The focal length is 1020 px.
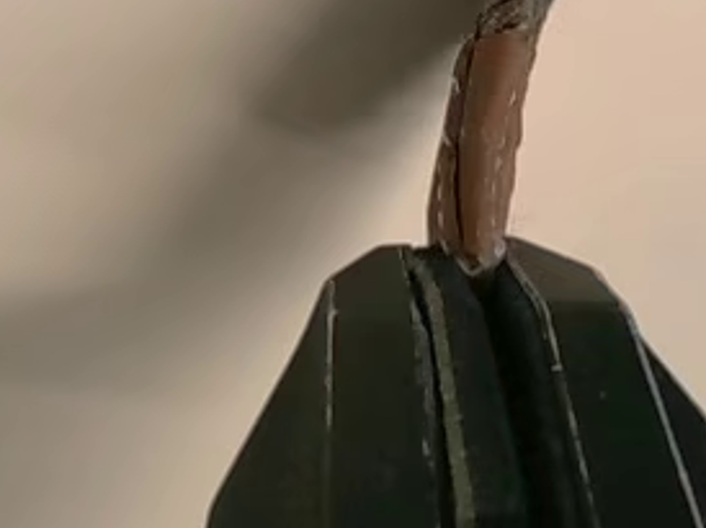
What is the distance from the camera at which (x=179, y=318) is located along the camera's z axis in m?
0.12

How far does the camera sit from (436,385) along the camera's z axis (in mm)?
70

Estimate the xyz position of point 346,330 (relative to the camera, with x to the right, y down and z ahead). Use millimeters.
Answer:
(0, 5, 74)

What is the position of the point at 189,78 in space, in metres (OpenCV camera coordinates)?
(-0.017, -0.019, 0.107)

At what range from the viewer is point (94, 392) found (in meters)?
0.11

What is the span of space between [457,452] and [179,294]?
0.06m

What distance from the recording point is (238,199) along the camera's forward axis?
11.4 centimetres

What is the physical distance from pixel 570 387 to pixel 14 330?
0.209 feet

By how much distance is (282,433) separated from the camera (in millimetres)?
68

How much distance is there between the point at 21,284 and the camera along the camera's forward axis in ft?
0.35

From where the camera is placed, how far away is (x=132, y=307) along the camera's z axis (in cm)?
11.2

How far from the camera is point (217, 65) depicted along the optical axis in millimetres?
108

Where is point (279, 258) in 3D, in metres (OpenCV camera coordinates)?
(-0.009, -0.001, 0.119)

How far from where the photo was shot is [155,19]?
103mm
